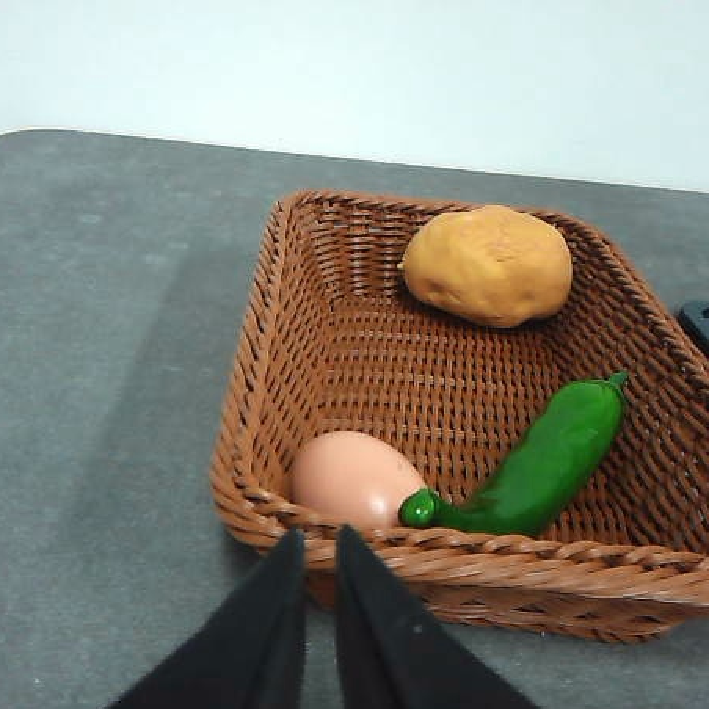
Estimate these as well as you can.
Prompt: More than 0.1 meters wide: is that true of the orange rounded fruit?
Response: no

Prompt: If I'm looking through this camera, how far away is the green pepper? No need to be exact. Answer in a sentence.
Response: I'd say 0.28 meters.

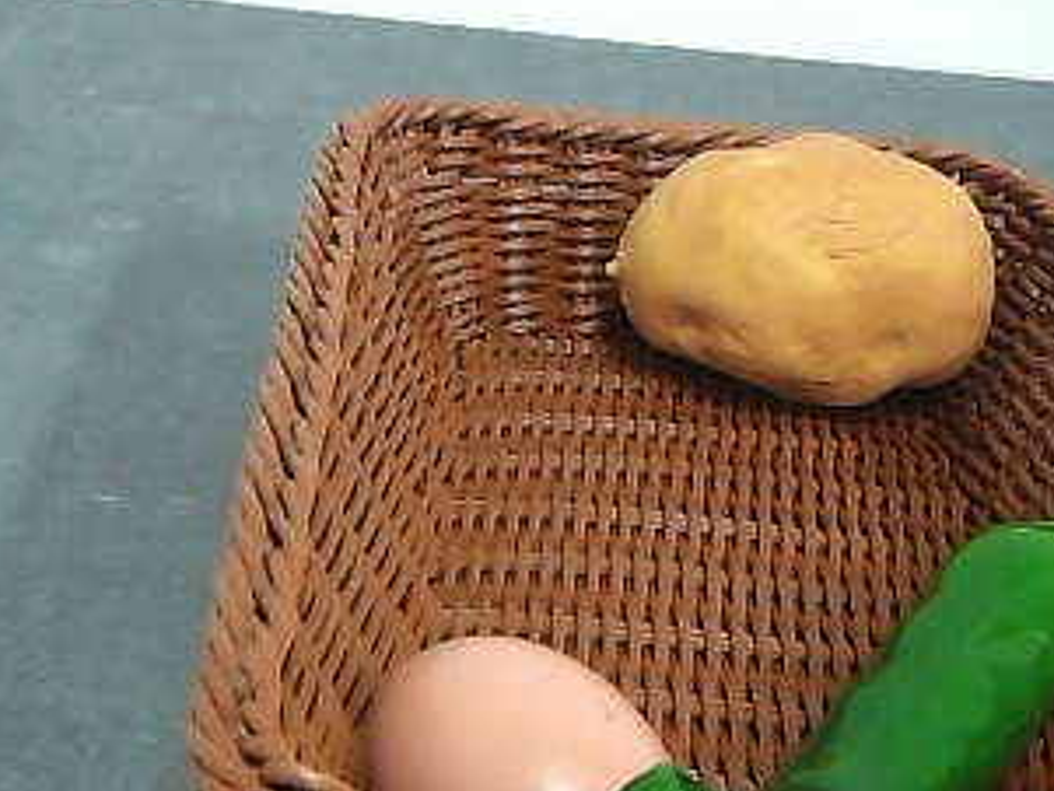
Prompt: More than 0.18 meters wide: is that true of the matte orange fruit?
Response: no

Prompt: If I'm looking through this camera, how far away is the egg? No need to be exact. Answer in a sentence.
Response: I'd say 0.24 meters.

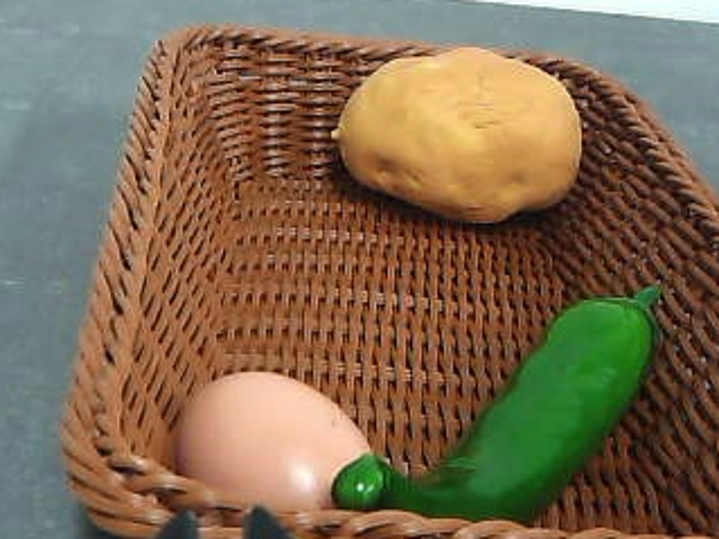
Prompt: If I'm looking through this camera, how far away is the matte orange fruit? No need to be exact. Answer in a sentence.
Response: I'd say 0.38 meters.

